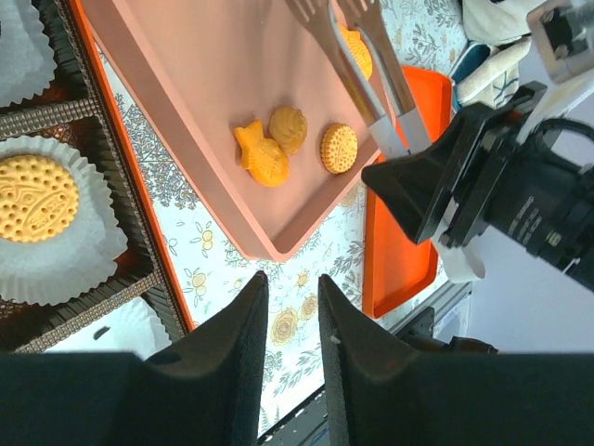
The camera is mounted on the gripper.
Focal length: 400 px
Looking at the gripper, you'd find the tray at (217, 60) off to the left in this shot.
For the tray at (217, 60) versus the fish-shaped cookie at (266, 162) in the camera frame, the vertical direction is up.
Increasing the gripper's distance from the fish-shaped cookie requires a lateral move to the right.
